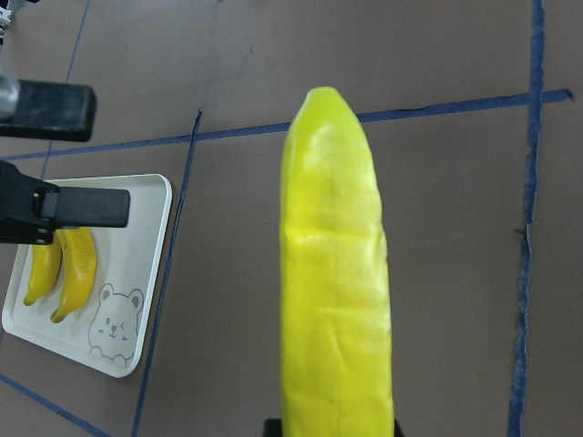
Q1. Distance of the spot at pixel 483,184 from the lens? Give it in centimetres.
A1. roughly 35 centimetres

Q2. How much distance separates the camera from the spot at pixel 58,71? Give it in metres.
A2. roughly 0.85 metres

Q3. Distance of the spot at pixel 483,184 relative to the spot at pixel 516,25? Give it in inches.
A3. roughly 6 inches

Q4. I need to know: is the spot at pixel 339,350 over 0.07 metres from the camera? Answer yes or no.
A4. yes

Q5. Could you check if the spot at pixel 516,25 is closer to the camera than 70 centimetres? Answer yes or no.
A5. yes

